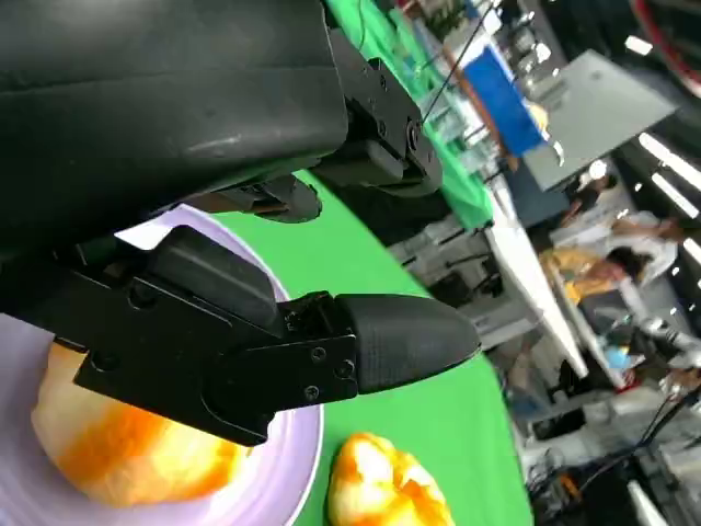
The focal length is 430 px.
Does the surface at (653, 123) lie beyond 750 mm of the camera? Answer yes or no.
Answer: Yes.
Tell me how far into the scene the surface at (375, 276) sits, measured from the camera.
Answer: 511 mm.
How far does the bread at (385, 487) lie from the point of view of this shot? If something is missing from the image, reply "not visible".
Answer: 273 mm.
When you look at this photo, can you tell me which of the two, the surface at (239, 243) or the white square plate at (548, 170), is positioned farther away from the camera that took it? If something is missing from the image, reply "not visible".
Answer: not visible
